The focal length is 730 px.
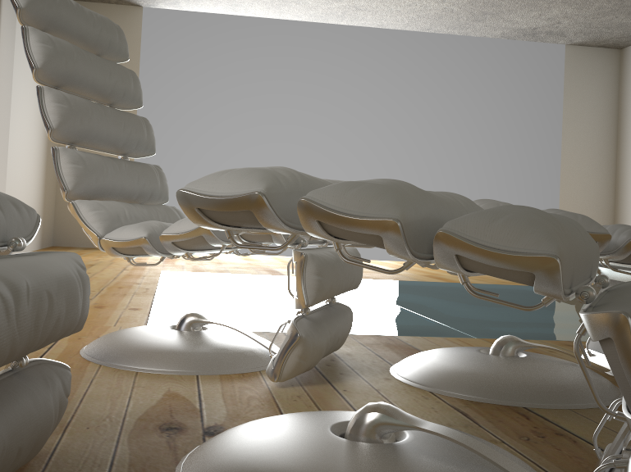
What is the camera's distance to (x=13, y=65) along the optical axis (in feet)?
16.2

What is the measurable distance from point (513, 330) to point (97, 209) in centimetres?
168

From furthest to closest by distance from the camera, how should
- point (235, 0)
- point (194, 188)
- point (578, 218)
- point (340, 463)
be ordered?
point (235, 0), point (578, 218), point (340, 463), point (194, 188)

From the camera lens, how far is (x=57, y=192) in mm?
7036

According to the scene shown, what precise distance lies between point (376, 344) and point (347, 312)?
0.87 feet

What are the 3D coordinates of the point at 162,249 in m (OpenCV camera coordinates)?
(-0.37, 0.03, 1.73)

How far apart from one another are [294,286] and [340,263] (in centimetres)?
235

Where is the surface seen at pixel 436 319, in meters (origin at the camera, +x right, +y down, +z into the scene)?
(0.48, 0.33, 2.95)

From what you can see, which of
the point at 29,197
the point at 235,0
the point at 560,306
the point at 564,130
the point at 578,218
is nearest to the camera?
the point at 578,218

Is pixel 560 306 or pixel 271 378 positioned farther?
pixel 560 306

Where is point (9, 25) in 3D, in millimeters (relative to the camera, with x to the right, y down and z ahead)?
(-2148, -1475, 4936)

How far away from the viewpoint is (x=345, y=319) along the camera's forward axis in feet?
6.53

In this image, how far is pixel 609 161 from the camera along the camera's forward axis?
320 inches

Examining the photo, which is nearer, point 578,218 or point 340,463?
point 340,463

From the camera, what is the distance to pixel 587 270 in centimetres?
102

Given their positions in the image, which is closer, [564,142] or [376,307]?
[376,307]

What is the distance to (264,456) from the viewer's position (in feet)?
3.23

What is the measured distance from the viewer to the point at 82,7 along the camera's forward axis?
202cm

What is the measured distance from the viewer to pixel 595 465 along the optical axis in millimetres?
1210

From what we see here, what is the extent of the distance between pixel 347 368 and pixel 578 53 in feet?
23.5

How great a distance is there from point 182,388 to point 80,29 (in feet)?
3.55

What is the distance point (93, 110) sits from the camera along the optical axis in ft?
6.13

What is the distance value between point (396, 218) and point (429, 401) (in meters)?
0.90
